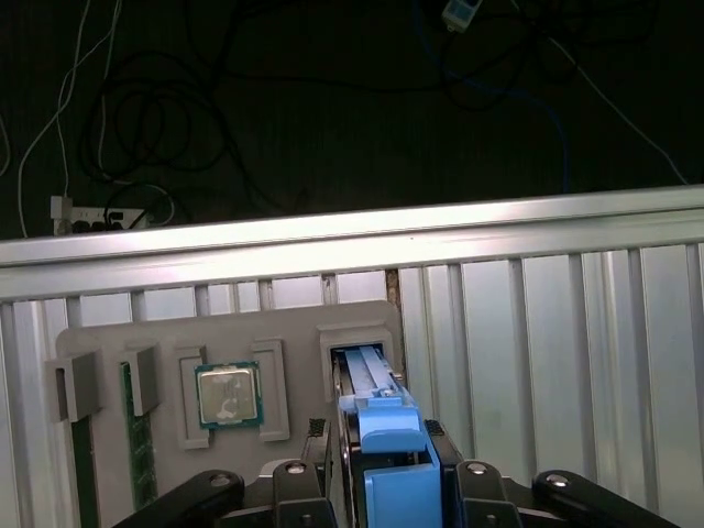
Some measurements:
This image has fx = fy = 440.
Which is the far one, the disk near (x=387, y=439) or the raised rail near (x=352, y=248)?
the raised rail
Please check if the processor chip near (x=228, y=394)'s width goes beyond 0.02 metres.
yes
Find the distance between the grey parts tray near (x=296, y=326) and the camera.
approx. 26.4 centimetres
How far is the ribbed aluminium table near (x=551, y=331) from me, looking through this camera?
approx. 27.9 centimetres
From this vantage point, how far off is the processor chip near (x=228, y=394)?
approx. 25.0 centimetres
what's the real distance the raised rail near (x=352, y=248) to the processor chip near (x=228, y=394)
approx. 11.4 centimetres
